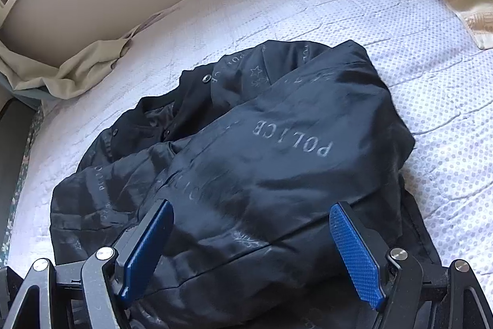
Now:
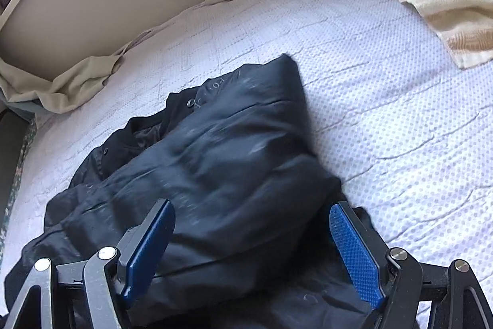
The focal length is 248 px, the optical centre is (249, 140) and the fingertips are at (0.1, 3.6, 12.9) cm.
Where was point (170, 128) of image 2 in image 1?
[184, 107]
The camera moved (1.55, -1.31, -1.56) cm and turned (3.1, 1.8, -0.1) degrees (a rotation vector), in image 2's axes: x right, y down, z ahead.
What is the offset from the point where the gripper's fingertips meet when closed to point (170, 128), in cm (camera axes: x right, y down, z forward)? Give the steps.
Match in image 1: (184, 107)
Lens distortion: small
Corrected for the turn = (184, 107) rotated by (-3.1, -1.8, 0.1) degrees = (176, 120)
Parallax in y = 120 - 128 = -8 px, too small to triangulate
Depth ≈ 35.9 cm
Right of the camera ≈ -11.9 cm
Down from the camera ≈ -1.7 cm
From the fingertips = (right, down, depth) - fingertips = (-11.9, -1.7, 35.9) - (0.1, 3.6, 12.9) = (-12.0, -5.3, 23.0) cm
Would the fingertips close on that exact spot? no
